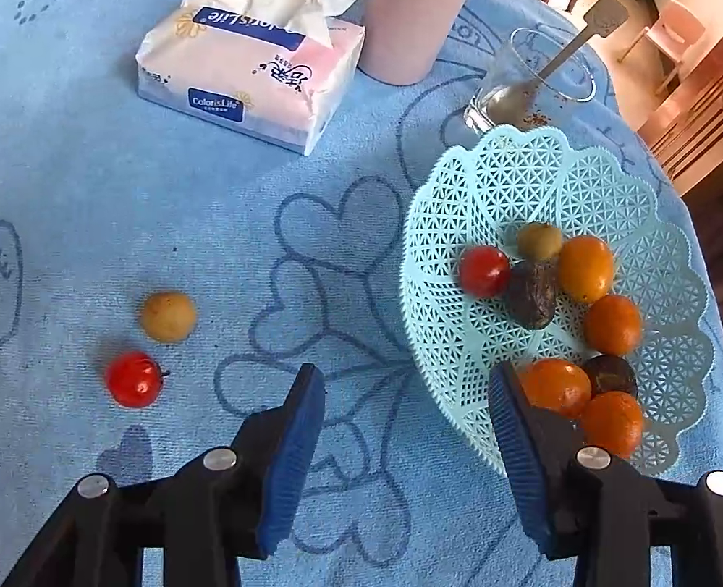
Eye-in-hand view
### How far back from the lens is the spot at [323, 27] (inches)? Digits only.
8.9

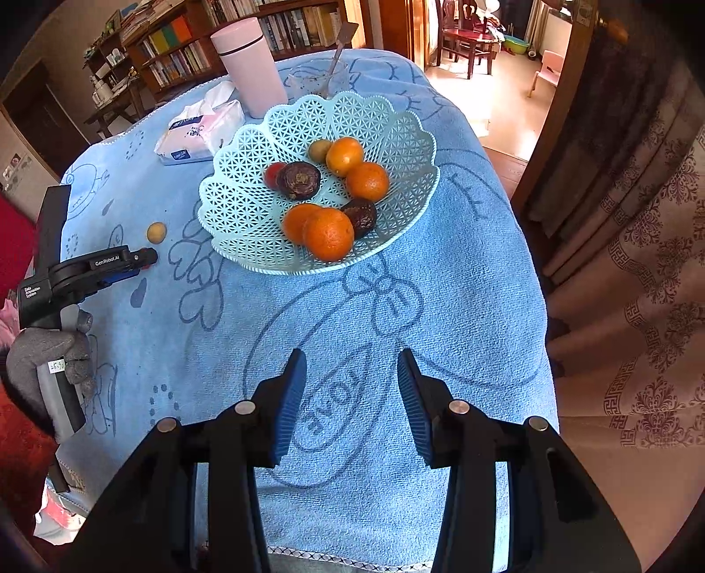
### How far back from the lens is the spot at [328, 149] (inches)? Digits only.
9.7

